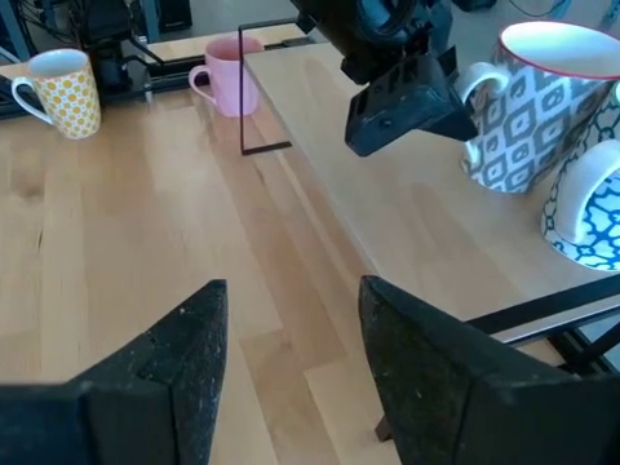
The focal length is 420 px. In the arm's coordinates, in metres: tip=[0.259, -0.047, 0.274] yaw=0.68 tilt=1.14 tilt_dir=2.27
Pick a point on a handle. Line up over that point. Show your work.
Handle: at (616, 156)
Spot straight below the gripper: below the image
Error right in the image ≈ 0.185 m
Error up in the image ≈ 0.124 m
Image right, in the arm's axes = (cos(yaw), sin(yaw)) = (cos(0.68), sin(0.68)) = (0.778, 0.629)
Image up, in the arm's axes = (-sin(yaw), cos(yaw)) = (-0.629, 0.778)
Move = error right × image right + error up × image up = 0.185 × (0.778, 0.629) + 0.124 × (-0.629, 0.778) = (0.066, 0.213) m
Target = tip + move = (0.259, -0.047) + (0.066, 0.213) = (0.325, 0.166) m
Length of the move = √(0.066² + 0.213²) = 0.223 m
Lined up already (within 0.02 m)? 0.223 ≥ 0.02, so no
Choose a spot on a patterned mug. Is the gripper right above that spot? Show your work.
Patterned mug: at (602, 226)
Spot straight below the gripper: below the image
Error right in the image ≈ 0.205 m
Error up in the image ≈ 0.121 m
Image right, in the arm's axes = (cos(yaw), sin(yaw)) = (cos(0.68), sin(0.68)) = (0.778, 0.629)
Image up, in the arm's axes = (-sin(yaw), cos(yaw)) = (-0.629, 0.778)
Move = error right × image right + error up × image up = 0.205 × (0.778, 0.629) + 0.121 × (-0.629, 0.778) = (0.083, 0.223) m
Target = tip + move = (0.259, -0.047) + (0.083, 0.223) = (0.342, 0.176) m
Length of the move = √(0.083² + 0.223²) = 0.238 m
Lined up (within 0.02 m)? 0.238 ≥ 0.02, so no
